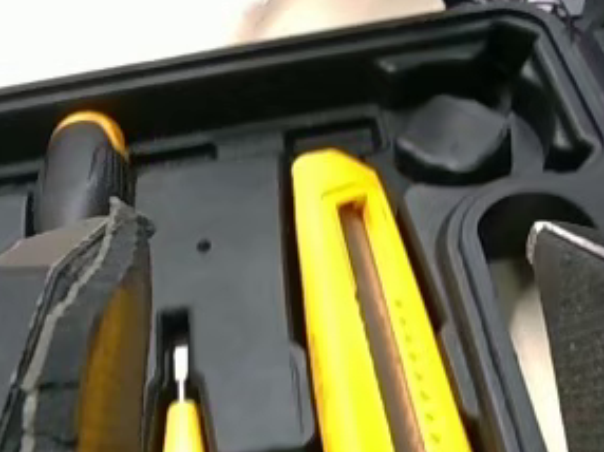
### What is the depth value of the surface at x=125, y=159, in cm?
23.5 centimeters

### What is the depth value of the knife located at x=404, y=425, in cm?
16.8 centimeters

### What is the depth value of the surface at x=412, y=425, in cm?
16.7 centimeters

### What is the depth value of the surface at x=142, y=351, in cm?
8.3 centimeters

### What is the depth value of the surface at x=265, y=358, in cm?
18.2 centimeters

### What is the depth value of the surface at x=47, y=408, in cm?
6.0 centimeters

